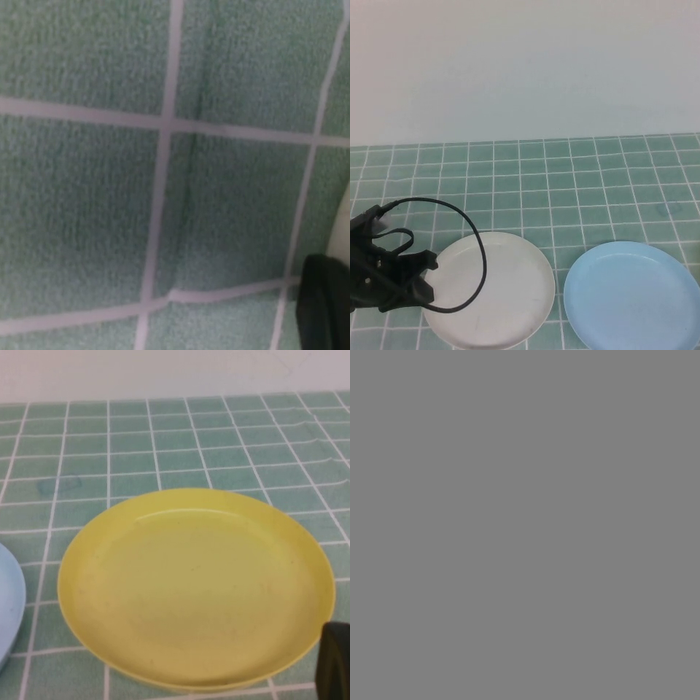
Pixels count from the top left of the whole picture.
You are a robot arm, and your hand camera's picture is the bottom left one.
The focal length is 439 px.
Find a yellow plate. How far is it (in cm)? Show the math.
Location: (193, 583)
Opposite edges: (57, 590), (335, 590)
Apparent span = 335 - 57 = 278 px
True span ~ 18.6 cm
Distance = focal length * true span / apparent span = 439 * 18.6 / 278 = 29.4 cm
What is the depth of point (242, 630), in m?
0.292
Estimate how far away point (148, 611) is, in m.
0.302
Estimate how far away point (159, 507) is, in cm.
37.7
